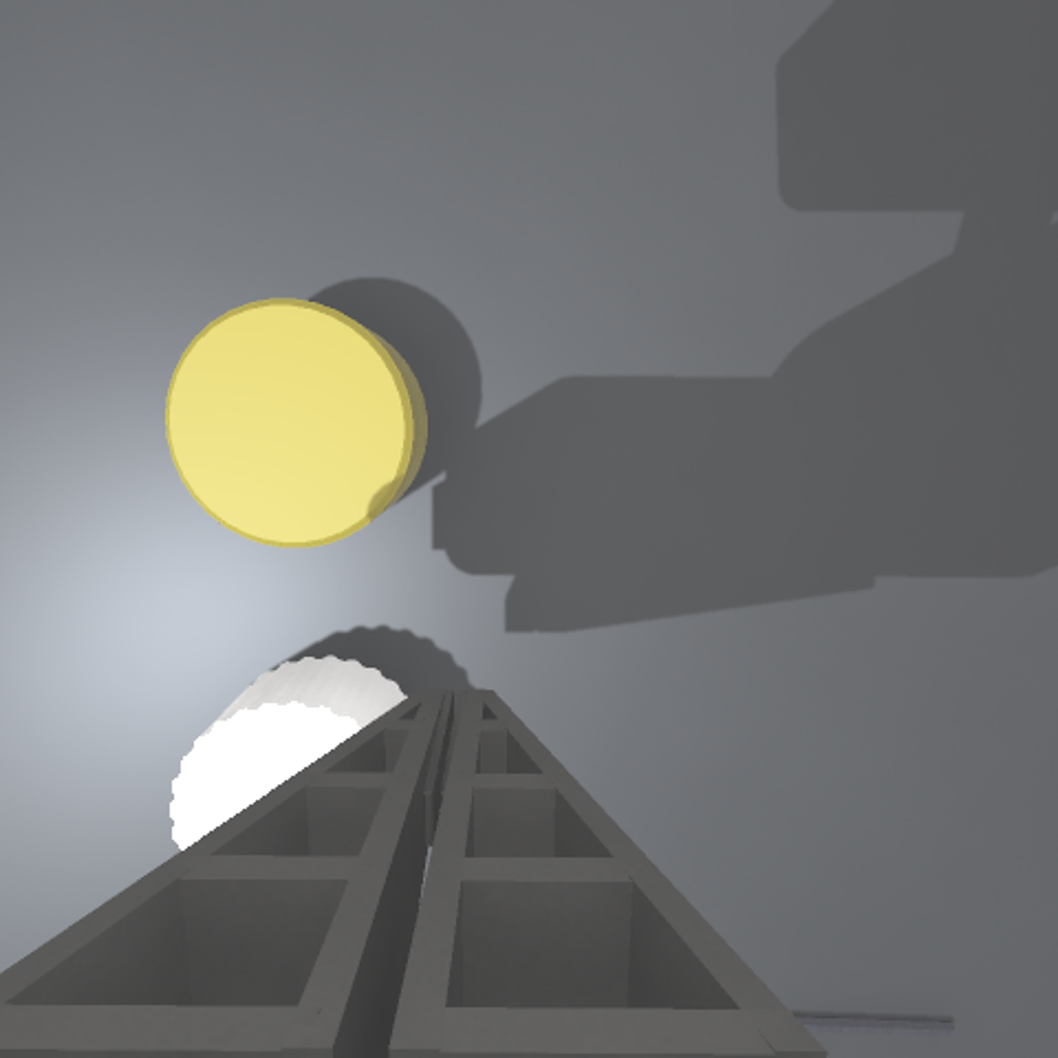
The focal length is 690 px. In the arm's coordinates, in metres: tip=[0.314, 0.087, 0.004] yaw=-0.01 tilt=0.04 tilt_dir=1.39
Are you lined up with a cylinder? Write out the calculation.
Cylinder: pixel (294, 424)
Where the gripper would land: (466, 652)
Offset right in the image ~ -0.030 m
Offset up in the image ~ 0.052 m
Image right, in the arm's axes = (cos(yaw), sin(yaw)) = (cos(-0.01), sin(-0.01)) = (1.000, -0.010)
Image up, in the arm's axes = (-sin(yaw), cos(yaw)) = (0.010, 1.000)
Move = offset right * image right + offset up * image up = -0.030 * (1.000, -0.010) + 0.052 * (0.010, 1.000) = (-0.029, 0.052) m
Goal = tip + move = (0.314, 0.087) + (-0.029, 0.052) = (0.285, 0.139) m
Distance to move = sqrt((-0.029)**2 + 0.052**2) = 0.060 m
Lined up (within 0.02 m)? 0.060 >= 0.02, so no
